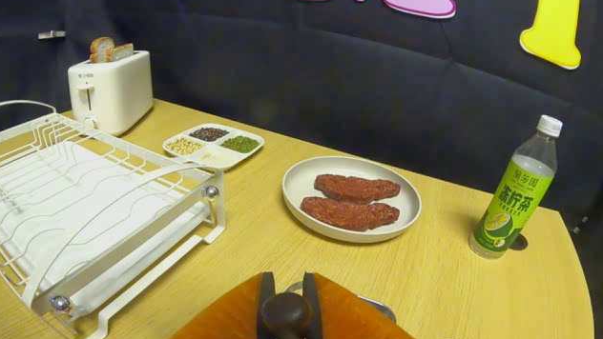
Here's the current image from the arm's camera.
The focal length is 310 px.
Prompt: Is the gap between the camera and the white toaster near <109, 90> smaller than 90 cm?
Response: Yes.

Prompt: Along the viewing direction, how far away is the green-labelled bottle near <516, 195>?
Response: 30.5 cm.

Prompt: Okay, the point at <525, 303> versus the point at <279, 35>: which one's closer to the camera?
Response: The point at <525, 303>.

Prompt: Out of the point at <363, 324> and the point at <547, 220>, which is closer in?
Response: The point at <363, 324>.

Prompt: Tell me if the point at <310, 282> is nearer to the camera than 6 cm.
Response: No.

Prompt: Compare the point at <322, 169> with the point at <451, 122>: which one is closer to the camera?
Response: The point at <322, 169>.

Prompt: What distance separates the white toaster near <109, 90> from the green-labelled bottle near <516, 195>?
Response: 66.4 cm.

